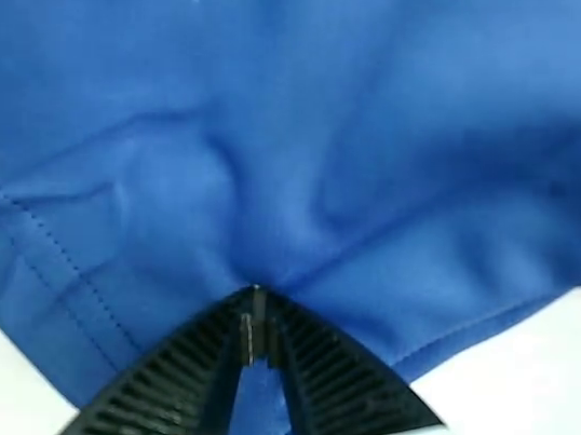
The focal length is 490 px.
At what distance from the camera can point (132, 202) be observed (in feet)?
0.367

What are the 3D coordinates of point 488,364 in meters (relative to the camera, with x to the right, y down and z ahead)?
(0.051, 0.038, 0.125)

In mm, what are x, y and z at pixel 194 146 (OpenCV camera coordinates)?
(-22, -16, 112)

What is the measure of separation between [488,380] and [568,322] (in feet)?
0.081

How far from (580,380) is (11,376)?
5.96 inches

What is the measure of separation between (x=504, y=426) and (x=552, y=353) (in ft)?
0.082

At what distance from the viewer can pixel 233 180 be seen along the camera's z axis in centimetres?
11.3

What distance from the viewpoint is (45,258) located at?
113mm

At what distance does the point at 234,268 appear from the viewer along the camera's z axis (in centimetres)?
11.7

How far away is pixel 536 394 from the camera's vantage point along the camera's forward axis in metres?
0.128

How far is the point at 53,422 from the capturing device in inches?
5.38

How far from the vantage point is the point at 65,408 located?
13.5cm

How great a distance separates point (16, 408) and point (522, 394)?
138mm

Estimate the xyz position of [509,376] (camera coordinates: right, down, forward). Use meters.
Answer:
(0.057, 0.041, 0.126)

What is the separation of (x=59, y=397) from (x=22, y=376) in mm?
12

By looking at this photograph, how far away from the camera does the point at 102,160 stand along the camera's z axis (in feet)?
0.362

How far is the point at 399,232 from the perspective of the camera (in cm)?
11.7
